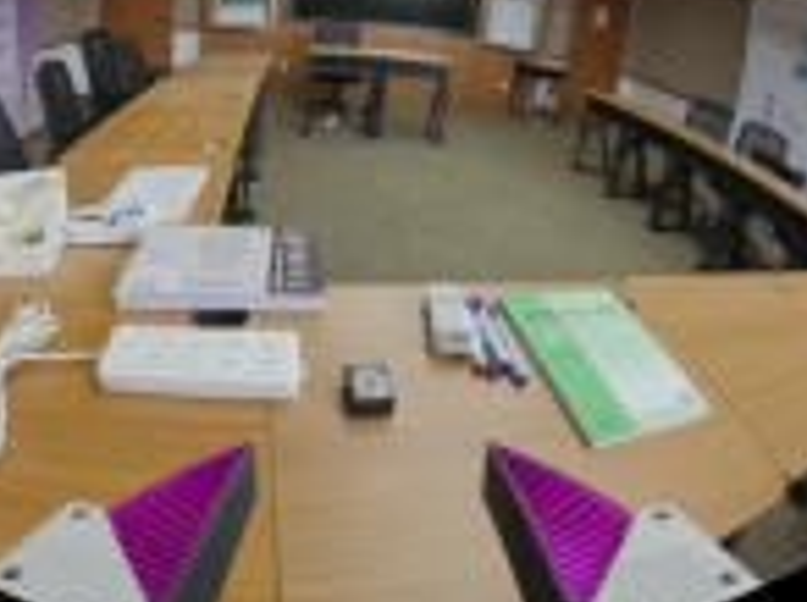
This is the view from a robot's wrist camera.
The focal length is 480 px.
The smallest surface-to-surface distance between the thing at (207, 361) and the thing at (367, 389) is 5cm.
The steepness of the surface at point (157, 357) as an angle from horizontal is 0 deg.
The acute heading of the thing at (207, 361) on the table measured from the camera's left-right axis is 10 deg.
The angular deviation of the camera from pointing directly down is 56 deg.
